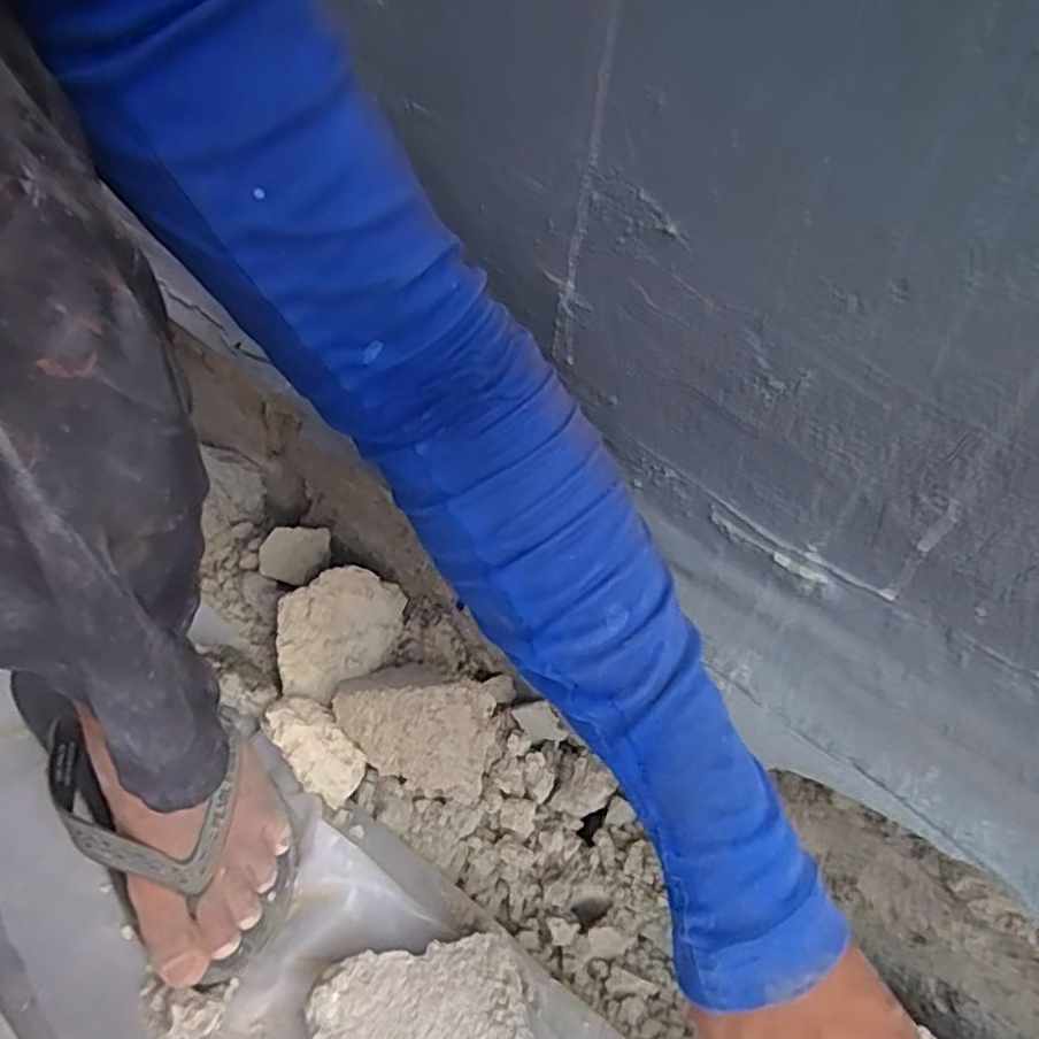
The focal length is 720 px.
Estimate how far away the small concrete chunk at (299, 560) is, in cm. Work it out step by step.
Edge pixels: (257, 556), (330, 556)
Physical size ≈ 5.7 cm
Size in pixels = 330 − 257 = 73 px
Depth = focal length × physical size ÷ size in pixels = 720 × 5.7 ÷ 73 = 56.2 cm
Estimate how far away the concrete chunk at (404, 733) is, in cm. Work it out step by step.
Edge pixels: (331, 709), (495, 709)
Physical size ≈ 10.8 cm
Size in pixels = 495 − 331 = 164 px
Depth = focal length × physical size ÷ size in pixels = 720 × 10.8 ÷ 164 = 47.4 cm
